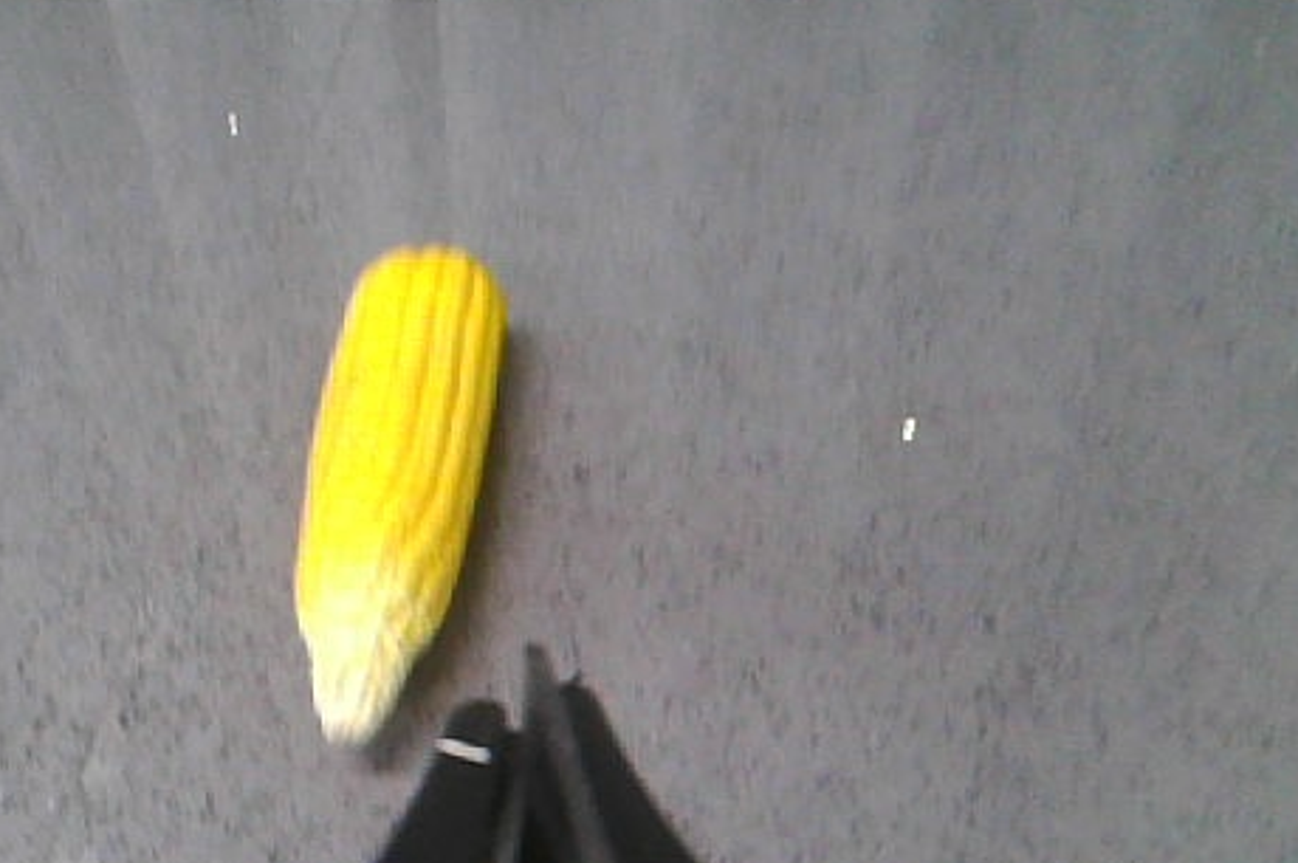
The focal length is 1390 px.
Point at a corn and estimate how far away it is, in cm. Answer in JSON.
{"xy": [416, 356], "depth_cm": 40.8}
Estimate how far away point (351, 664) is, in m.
0.34
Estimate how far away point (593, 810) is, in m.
0.09
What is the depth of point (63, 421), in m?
0.46
